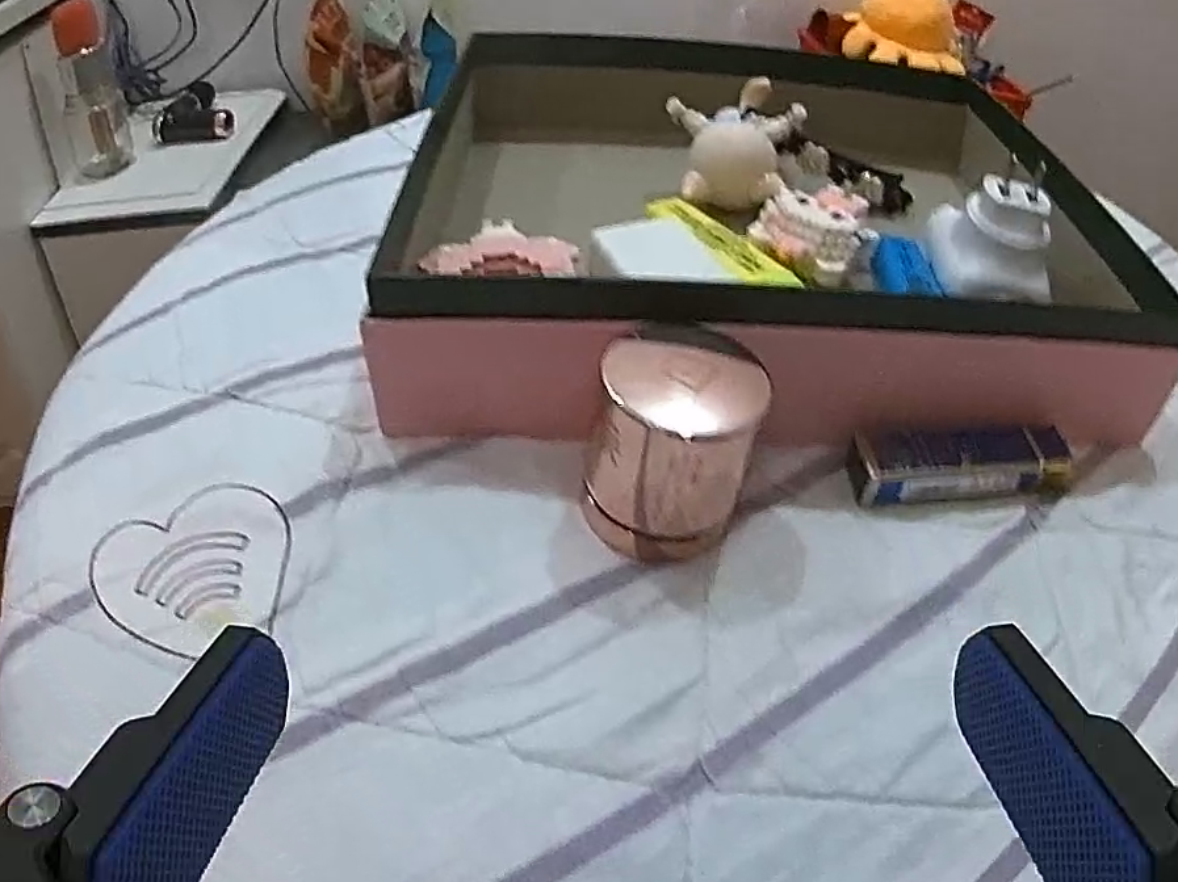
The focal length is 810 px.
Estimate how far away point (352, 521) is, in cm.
22.5
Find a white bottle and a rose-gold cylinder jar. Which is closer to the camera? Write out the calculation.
White bottle: at (997, 239), depth ≈ 29.1 cm
Rose-gold cylinder jar: at (673, 444), depth ≈ 19.8 cm
Comparison: 19.8 < 29.1
Closer to the camera: rose-gold cylinder jar
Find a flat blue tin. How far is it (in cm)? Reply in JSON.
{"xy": [958, 463], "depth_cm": 24.2}
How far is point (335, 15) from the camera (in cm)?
107.8
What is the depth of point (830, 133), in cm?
42.2
